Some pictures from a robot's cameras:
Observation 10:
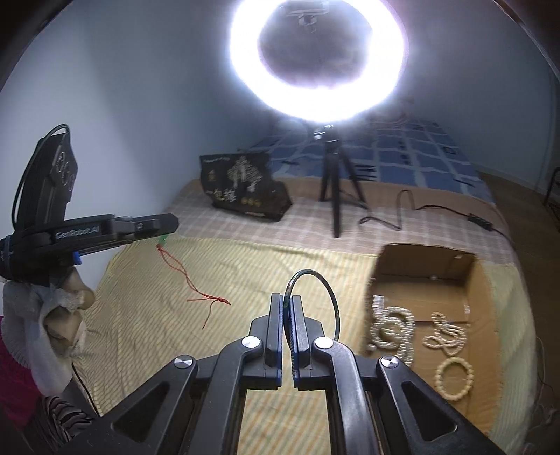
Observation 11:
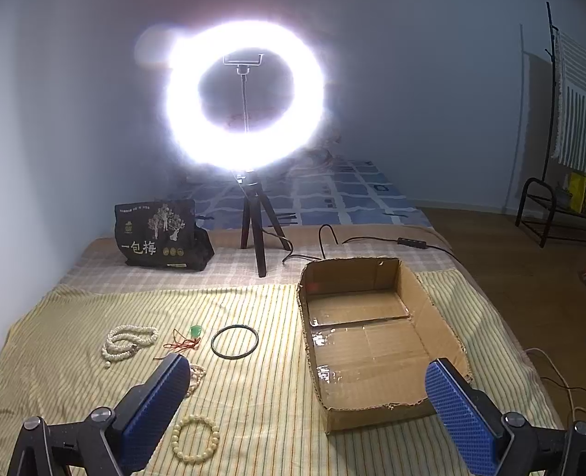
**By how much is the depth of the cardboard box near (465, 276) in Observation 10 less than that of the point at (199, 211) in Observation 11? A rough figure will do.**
0.70 m

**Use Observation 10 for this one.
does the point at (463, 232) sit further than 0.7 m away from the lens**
nope

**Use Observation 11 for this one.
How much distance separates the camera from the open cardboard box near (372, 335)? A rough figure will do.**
0.38 m

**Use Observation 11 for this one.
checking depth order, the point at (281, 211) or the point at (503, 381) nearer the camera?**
the point at (503, 381)

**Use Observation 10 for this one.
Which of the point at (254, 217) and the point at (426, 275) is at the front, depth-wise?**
the point at (426, 275)

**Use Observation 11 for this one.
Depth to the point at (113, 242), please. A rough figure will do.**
0.72 m

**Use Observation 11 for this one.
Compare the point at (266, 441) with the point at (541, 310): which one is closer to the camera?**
the point at (266, 441)

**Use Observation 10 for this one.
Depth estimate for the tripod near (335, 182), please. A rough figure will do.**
0.37 m

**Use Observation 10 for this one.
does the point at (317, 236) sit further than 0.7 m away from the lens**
nope

